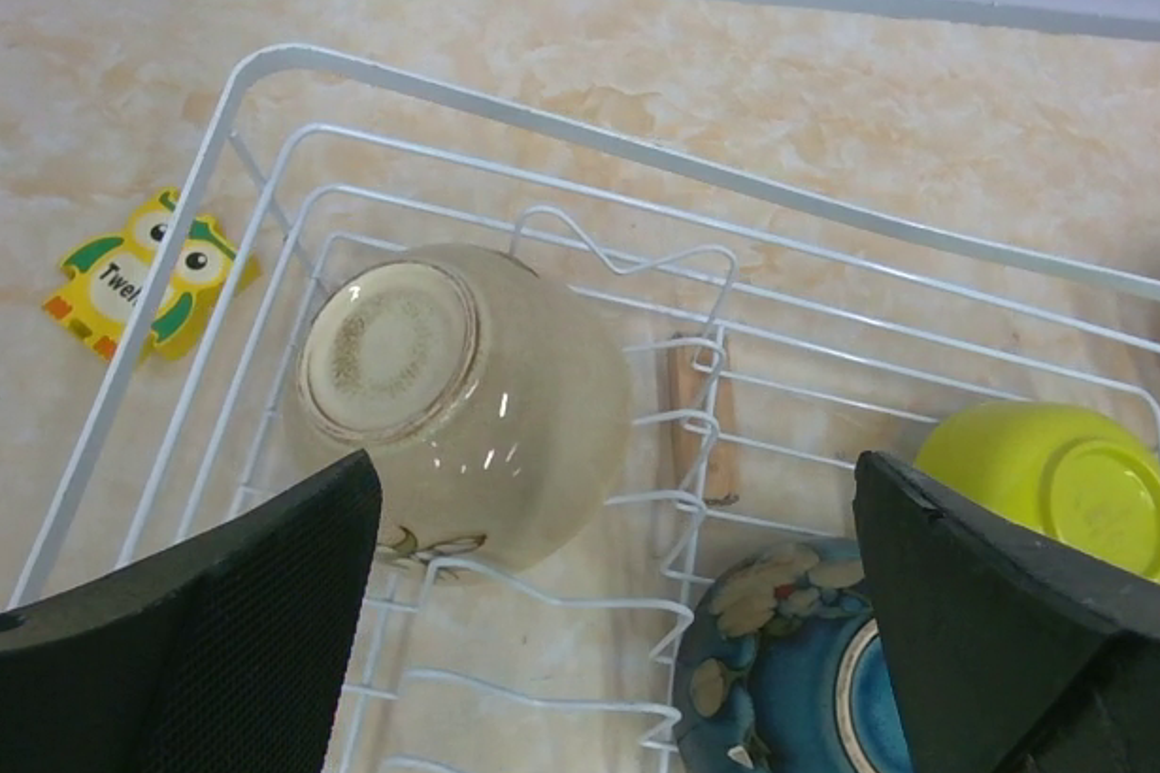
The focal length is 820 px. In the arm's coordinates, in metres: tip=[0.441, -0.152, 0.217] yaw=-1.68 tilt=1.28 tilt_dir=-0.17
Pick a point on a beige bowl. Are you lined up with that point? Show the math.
Beige bowl: at (461, 378)
Spot straight below the gripper: (515, 607)
Error right in the image ≈ -0.030 m
Error up in the image ≈ 0.041 m
Image right, in the arm's axes = (cos(yaw), sin(yaw)) = (cos(-1.68), sin(-1.68)) = (-0.109, -0.994)
Image up, in the arm's axes = (-sin(yaw), cos(yaw)) = (0.994, -0.109)
Move = error right · image right + error up · image up = -0.030 · (-0.109, -0.994) + 0.041 · (0.994, -0.109) = (0.044, 0.025) m
Goal = tip + move = (0.441, -0.152) + (0.044, 0.025) = (0.485, -0.127) m
Distance to move = √(0.044² + 0.025²) = 0.051 m
Lined up (within 0.02 m)? 0.051 ≥ 0.02, so no
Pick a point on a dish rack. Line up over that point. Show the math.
Dish rack: at (506, 717)
Spot straight below the gripper: (515, 607)
Error right in the image ≈ -0.001 m
Error up in the image ≈ -0.040 m
Image right, in the arm's axes = (cos(yaw), sin(yaw)) = (cos(-1.68), sin(-1.68)) = (-0.109, -0.994)
Image up, in the arm's axes = (-sin(yaw), cos(yaw)) = (0.994, -0.109)
Move = error right · image right + error up · image up = -0.001 · (-0.109, -0.994) + (-0.040) · (0.994, -0.109) = (-0.040, 0.005) m
Goal = tip + move = (0.441, -0.152) + (-0.040, 0.005) = (0.401, -0.147) m
Distance to move = √((-0.040)² + 0.005²) = 0.040 m
Already lined up (within 0.02 m)? 0.040 ≥ 0.02, so no
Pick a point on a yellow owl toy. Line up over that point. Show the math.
Yellow owl toy: at (106, 264)
Spot straight below the gripper: (515, 607)
Error right in the image ≈ -0.170 m
Error up in the image ≈ 0.121 m
Image right, in the arm's axes = (cos(yaw), sin(yaw)) = (cos(-1.68), sin(-1.68)) = (-0.109, -0.994)
Image up, in the arm's axes = (-sin(yaw), cos(yaw)) = (0.994, -0.109)
Move = error right · image right + error up · image up = -0.170 · (-0.109, -0.994) + 0.121 · (0.994, -0.109) = (0.139, 0.156) m
Goal = tip + move = (0.441, -0.152) + (0.139, 0.156) = (0.580, 0.004) m
Distance to move = √(0.139² + 0.156²) = 0.209 m
Already lined up (within 0.02 m)? 0.209 ≥ 0.02, so no
